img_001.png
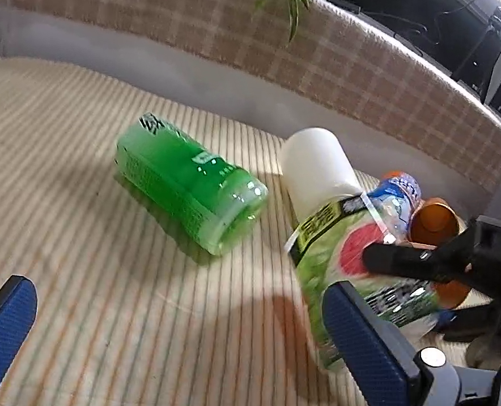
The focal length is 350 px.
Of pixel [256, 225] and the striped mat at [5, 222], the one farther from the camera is pixel [256, 225].
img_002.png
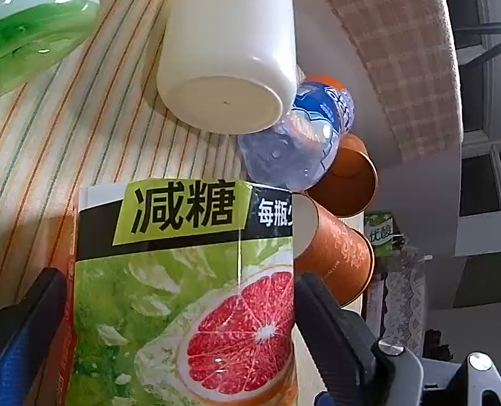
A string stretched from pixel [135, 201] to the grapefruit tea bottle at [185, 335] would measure 37 mm.
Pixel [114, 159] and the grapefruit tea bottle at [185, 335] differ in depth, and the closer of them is the grapefruit tea bottle at [185, 335].
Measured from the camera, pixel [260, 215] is 93 mm away.
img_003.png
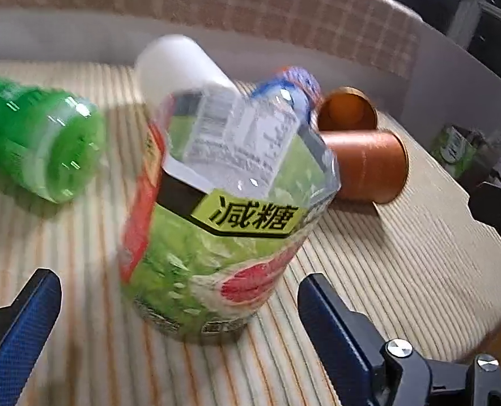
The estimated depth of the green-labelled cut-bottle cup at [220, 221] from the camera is 118 mm.
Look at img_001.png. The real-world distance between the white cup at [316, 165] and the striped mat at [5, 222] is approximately 278 mm.
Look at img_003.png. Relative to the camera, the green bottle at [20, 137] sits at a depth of 157 mm.
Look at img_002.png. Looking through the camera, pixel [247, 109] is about 170 mm away.
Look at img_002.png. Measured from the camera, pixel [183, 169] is 191 mm away.
